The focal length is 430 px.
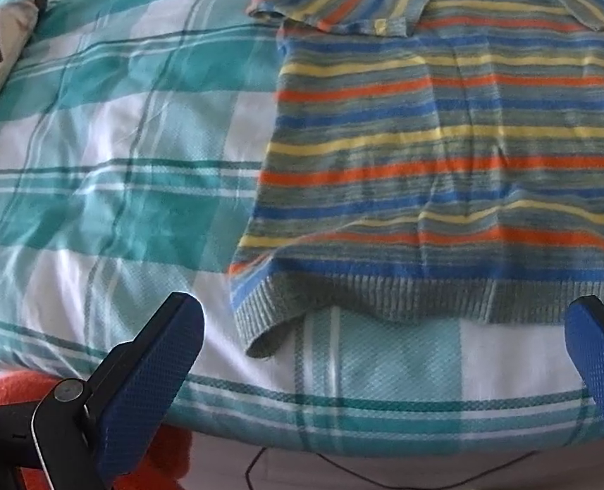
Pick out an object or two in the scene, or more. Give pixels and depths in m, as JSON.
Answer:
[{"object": "checked bedspread", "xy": [141, 101], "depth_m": 0.386}]

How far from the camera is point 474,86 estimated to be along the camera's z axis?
0.306 m

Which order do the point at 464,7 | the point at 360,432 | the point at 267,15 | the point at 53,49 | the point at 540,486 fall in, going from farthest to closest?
1. the point at 540,486
2. the point at 53,49
3. the point at 267,15
4. the point at 464,7
5. the point at 360,432

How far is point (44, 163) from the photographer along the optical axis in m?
0.400

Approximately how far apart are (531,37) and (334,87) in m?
0.185

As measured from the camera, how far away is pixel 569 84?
0.286 m

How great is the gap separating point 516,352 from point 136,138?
0.349 m

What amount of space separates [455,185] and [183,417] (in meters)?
0.251

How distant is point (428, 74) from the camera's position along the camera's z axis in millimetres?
322

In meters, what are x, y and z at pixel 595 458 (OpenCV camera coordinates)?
(0.477, 0.405, 0.567)

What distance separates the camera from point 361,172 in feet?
1.002

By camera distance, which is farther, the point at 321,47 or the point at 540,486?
the point at 540,486

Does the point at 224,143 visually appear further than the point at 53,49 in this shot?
No

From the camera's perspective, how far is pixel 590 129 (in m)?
0.268

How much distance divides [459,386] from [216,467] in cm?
67.8

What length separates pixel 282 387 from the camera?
0.261m

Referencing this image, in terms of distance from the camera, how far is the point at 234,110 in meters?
0.358

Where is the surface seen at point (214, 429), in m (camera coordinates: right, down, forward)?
(-0.064, 0.128, 0.279)
